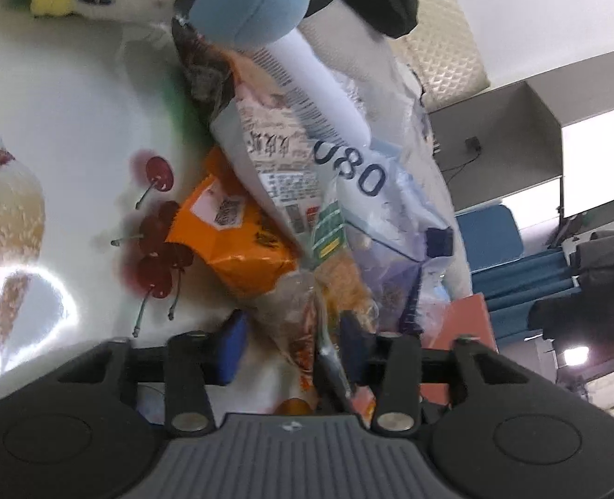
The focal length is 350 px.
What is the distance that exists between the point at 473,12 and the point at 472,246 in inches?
49.86

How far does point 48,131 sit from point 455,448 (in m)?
0.164

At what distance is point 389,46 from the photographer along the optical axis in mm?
521

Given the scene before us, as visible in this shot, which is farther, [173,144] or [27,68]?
[173,144]

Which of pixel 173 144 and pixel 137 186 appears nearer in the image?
pixel 137 186

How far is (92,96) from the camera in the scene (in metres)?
0.129

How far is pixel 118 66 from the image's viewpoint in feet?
0.478

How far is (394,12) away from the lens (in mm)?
405

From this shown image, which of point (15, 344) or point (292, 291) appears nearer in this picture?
point (15, 344)

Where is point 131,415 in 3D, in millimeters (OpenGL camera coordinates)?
(-35, -34, -59)

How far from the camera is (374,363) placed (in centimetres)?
10.0

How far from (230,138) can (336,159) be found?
0.147 m

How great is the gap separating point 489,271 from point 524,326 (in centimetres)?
50.5

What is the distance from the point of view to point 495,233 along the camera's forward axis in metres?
1.682

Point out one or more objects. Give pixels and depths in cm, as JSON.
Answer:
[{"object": "orange pack", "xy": [228, 243], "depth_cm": 13.4}, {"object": "printed sheet", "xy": [38, 108], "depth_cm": 10.3}, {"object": "white tube", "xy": [318, 84], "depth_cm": 27.0}]

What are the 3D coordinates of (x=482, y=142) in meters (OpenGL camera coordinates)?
(1.113, 0.663, -1.926)

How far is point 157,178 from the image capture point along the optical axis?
0.156 m

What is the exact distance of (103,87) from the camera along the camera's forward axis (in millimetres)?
136
